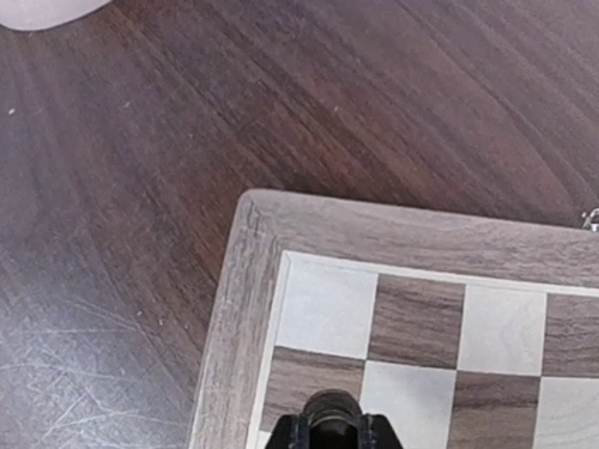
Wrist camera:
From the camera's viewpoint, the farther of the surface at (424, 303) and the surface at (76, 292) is the surface at (76, 292).
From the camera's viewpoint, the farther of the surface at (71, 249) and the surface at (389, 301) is the surface at (71, 249).
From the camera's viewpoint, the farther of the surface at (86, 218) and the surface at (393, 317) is the surface at (86, 218).
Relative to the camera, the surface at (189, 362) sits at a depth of eighteen centimetres.
